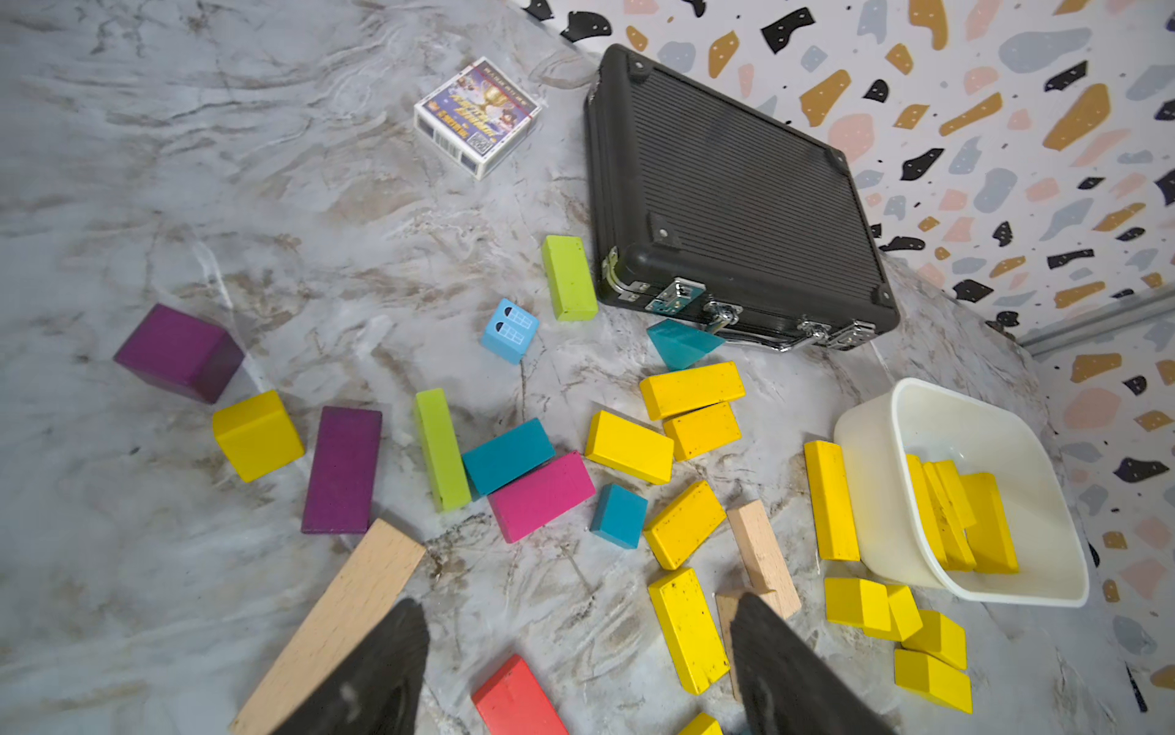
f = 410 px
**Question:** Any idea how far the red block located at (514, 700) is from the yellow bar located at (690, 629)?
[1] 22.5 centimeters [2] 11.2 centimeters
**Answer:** 2

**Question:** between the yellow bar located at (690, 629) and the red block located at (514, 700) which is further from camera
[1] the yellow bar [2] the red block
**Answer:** 1

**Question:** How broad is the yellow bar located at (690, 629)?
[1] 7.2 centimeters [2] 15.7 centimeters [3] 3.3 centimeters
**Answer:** 3

